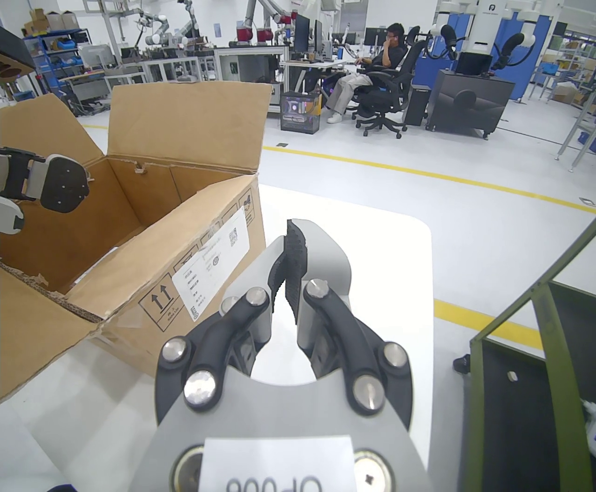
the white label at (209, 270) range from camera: 0.25m.
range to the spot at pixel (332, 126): 3.06m.
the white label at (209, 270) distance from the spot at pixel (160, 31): 5.77m.
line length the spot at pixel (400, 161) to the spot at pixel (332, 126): 1.29m.
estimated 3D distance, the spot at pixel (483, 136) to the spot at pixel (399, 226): 3.55m.
